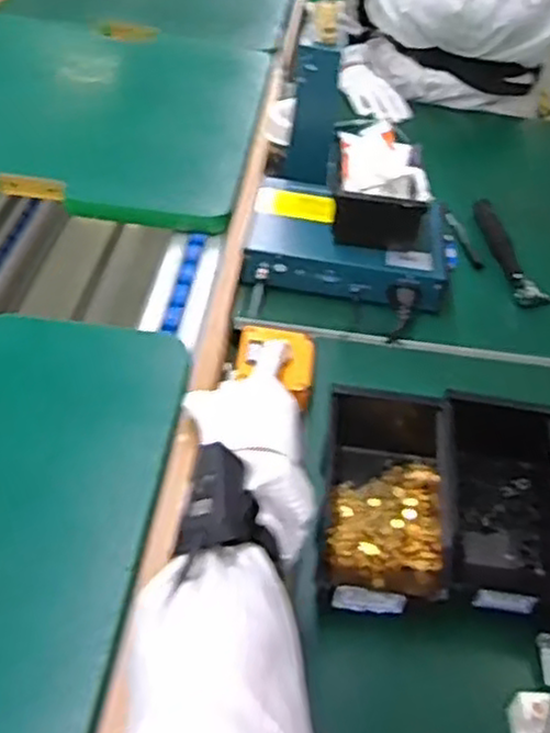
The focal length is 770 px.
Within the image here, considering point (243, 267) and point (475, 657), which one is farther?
point (243, 267)

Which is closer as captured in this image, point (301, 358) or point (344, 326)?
point (301, 358)

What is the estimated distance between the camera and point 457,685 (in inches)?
24.88

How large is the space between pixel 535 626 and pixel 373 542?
140mm

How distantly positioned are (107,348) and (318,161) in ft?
1.229

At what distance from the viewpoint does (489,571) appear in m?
0.675

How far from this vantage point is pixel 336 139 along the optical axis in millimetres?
911

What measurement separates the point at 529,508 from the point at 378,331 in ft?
0.806

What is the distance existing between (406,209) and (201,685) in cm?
56.3

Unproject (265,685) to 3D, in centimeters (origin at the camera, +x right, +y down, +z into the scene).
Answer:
(-0.3, 15.0, 40.0)

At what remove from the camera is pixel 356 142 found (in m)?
0.898

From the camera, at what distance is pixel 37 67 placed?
1255 mm

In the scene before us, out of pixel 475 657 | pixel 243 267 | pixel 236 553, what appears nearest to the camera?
pixel 236 553

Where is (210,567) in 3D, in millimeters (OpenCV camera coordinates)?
(-35, 110, 462)

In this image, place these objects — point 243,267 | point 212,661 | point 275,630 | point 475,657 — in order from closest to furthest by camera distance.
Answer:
point 212,661 → point 275,630 → point 475,657 → point 243,267

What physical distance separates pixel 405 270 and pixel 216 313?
218mm

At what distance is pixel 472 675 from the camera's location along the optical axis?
63.2 cm

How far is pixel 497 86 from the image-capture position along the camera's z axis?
1.201 m

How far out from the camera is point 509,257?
949 mm

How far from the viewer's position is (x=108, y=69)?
1314 millimetres

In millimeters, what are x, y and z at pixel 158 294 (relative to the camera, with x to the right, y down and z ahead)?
(-129, -84, 869)

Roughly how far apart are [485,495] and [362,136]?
44.3 centimetres
